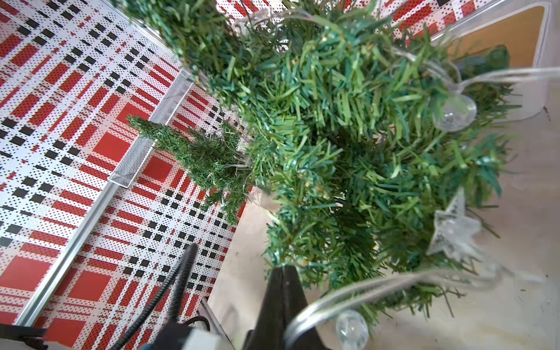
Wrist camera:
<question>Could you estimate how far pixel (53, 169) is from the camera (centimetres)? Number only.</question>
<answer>55.3</answer>
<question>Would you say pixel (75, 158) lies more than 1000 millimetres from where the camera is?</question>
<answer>no</answer>
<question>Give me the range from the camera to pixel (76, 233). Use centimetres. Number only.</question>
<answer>54.3</answer>
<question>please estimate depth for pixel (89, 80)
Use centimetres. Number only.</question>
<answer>61.9</answer>
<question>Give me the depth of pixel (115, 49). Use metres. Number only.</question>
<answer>0.665</answer>
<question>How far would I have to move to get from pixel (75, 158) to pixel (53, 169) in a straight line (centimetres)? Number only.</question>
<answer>5.4</answer>
